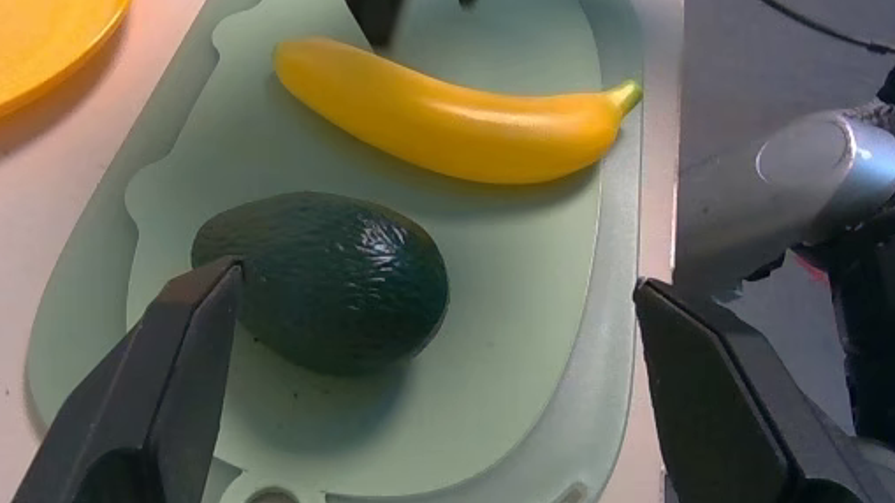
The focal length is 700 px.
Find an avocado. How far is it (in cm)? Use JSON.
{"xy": [343, 275], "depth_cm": 20.8}
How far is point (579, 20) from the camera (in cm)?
35.5
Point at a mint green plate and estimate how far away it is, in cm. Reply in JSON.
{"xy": [403, 454], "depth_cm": 23.6}
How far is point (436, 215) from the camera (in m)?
0.289
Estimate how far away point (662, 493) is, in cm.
22.7
